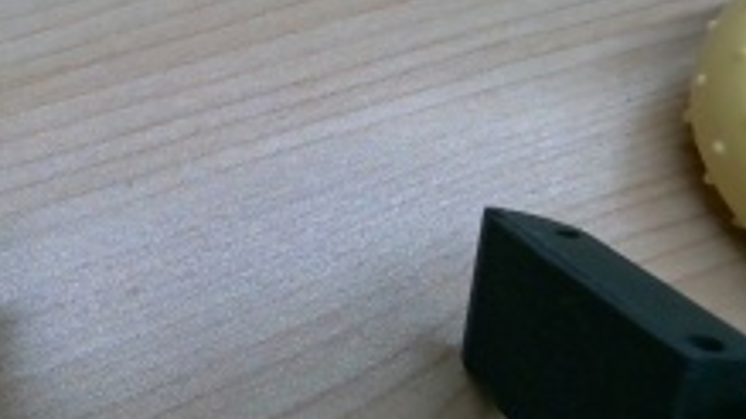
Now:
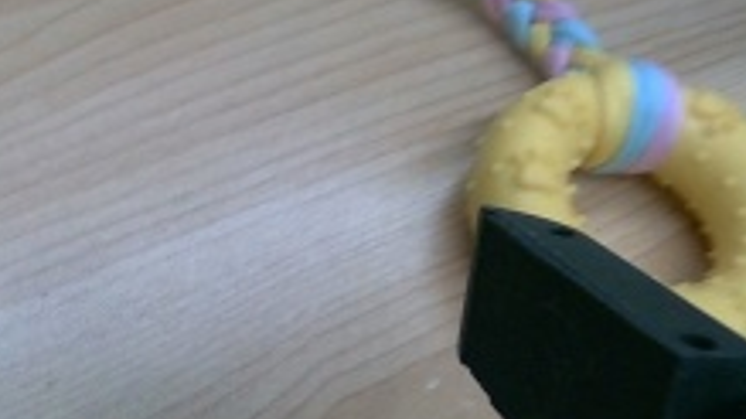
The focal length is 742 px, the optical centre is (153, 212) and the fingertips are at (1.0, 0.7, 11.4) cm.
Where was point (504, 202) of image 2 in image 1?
out of view
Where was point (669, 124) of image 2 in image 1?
out of view
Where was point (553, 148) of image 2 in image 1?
out of view
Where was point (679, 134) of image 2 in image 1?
out of view
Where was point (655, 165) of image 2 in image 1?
out of view
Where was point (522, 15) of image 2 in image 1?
out of view
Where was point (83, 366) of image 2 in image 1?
[176, 272]
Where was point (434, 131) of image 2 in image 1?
[631, 24]
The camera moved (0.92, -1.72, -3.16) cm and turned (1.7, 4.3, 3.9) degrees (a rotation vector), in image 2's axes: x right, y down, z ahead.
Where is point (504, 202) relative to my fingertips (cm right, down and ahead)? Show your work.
In image 1: out of view, so can't triangulate
Depth by eye ≈ 14.3 cm
Right of the camera = (x - centre x) · depth / focal length = (504 - 153) · 14.3 / 742 = 6.8 cm
Down from the camera = (y - centre y) · depth / focal length = (202 - 212) · 14.3 / 742 = -0.2 cm
From the fingertips = (right, down, depth) - fingertips = (6.8, -0.2, 14.3) - (1.0, 0.7, 11.4) = (5.8, -0.9, 2.9) cm
Would closing now pinch that exact spot? no
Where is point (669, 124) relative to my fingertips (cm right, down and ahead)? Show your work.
In image 1: out of view, so can't triangulate
Depth by eye ≈ 15.3 cm
Right of the camera = (x - centre x) · depth / focal length = (669 - 153) · 15.3 / 742 = 10.6 cm
Down from the camera = (y - centre y) · depth / focal length = (124 - 212) · 15.3 / 742 = -1.8 cm
From the fingertips = (right, down, depth) - fingertips = (10.6, -1.8, 15.3) - (1.0, 0.7, 11.4) = (9.6, -2.5, 3.9) cm
Would closing now pinch that exact spot? no
